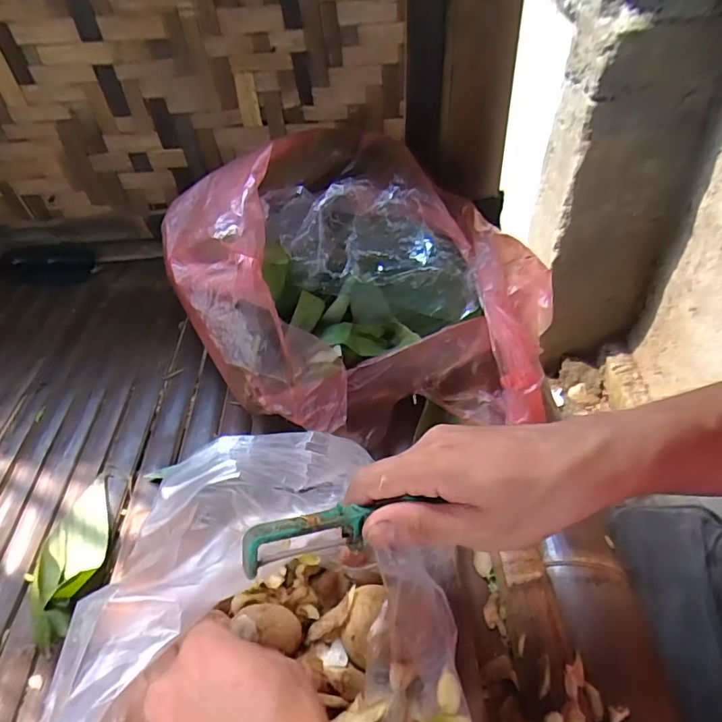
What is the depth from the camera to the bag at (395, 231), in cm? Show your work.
Opposite edges: (168, 278), (552, 278)
True size across the line of sight ≈ 34.4 cm
Apparent size = 552 - 168 = 384 px
Focal length ≈ 510 px
Distance from the camera = focal length * true size / apparent size = 510 * 34.4 / 384 = 45.7 cm
